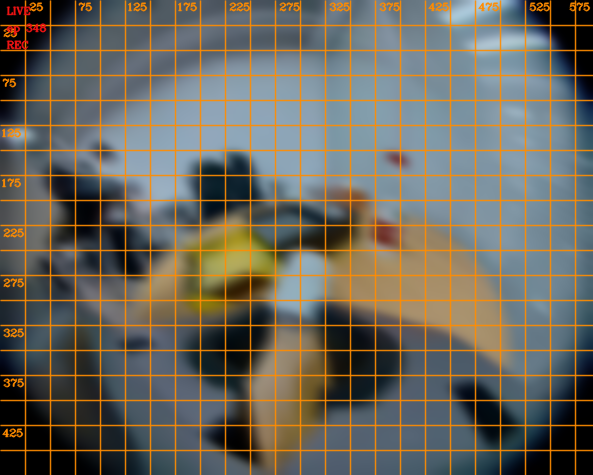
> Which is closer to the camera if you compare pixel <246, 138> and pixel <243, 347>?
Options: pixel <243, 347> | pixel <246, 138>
pixel <243, 347>
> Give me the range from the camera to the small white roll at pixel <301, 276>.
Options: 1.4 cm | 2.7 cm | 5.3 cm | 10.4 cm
10.4 cm
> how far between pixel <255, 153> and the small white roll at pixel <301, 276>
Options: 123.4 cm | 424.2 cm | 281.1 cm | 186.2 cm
186.2 cm
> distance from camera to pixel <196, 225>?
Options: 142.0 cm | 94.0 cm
142.0 cm
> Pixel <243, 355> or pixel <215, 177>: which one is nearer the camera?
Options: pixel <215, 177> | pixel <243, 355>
pixel <243, 355>
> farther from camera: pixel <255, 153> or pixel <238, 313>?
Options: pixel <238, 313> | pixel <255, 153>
pixel <255, 153>
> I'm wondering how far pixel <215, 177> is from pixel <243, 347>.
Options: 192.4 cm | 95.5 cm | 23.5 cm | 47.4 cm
192.4 cm
